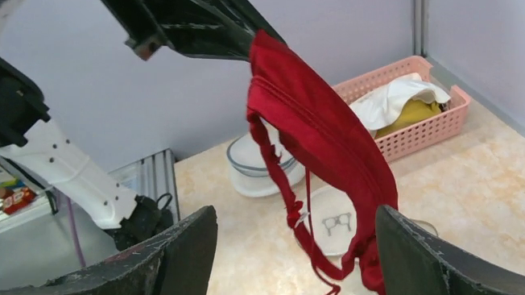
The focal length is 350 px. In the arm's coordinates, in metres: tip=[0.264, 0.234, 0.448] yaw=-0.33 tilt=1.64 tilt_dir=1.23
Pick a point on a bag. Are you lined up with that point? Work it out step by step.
Bag: pixel (294, 100)
Where the gripper would land if lowered vertically: below the picture
Offset right in the picture ≈ 0.002 m
Offset up in the picture ≈ 0.053 m
Picture right, in the arm's axes = (cos(yaw), sin(yaw)) = (cos(-0.33), sin(-0.33)) = (0.946, -0.324)
Picture up, in the arm's axes = (-sin(yaw), cos(yaw)) = (0.324, 0.946)
Move = offset right * picture right + offset up * picture up = 0.002 * (0.946, -0.324) + 0.053 * (0.324, 0.946) = (0.019, 0.049) m
Target = tip + move = (0.264, 0.234) + (0.019, 0.049) = (0.283, 0.283) m
Distance to move = sqrt(0.019^2 + 0.049^2) = 0.053 m
Lined up (within 0.02 m)? 0.053 >= 0.02, so no
